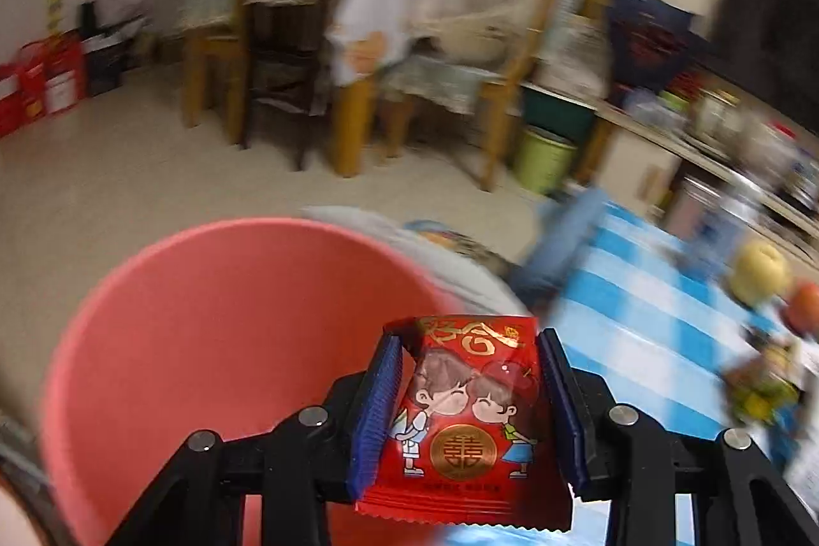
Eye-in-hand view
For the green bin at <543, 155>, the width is 21.9cm.
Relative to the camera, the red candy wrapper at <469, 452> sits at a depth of 8.6cm.
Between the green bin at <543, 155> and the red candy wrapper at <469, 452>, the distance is 152.6cm.
